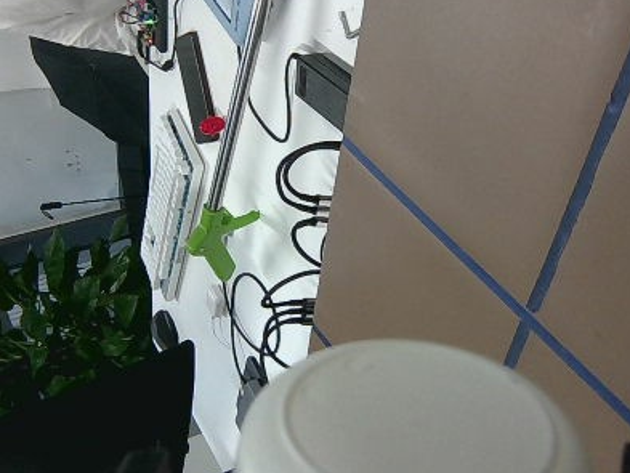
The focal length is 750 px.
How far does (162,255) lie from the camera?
4.545 feet

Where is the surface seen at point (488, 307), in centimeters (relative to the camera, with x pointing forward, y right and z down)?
(54.8, 12.7, 5.2)

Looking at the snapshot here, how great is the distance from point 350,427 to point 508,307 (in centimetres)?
43.0

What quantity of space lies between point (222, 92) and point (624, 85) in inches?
28.37

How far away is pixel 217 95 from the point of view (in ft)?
3.461

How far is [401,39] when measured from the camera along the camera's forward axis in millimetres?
549

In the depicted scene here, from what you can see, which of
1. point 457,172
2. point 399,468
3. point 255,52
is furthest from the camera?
point 255,52

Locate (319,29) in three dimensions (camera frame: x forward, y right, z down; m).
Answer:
(0.775, 0.005, -0.218)

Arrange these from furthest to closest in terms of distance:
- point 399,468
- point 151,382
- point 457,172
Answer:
point 151,382 → point 457,172 → point 399,468

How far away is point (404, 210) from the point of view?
60.6cm

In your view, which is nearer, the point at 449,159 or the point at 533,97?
the point at 533,97

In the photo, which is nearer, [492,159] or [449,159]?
[492,159]

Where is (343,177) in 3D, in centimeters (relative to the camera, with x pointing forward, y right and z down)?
(67.3, 2.6, -5.4)

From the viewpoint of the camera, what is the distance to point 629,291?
0.432m

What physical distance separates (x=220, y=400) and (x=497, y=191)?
39.66 inches

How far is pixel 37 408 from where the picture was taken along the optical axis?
89.3cm

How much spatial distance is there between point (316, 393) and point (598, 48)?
1.128 ft

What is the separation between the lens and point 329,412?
122mm

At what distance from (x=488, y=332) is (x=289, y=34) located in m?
0.435

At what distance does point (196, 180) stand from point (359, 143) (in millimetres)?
593

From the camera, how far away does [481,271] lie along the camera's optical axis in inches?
21.38

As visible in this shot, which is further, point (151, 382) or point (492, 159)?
point (151, 382)

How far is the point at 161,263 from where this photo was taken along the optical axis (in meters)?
1.408
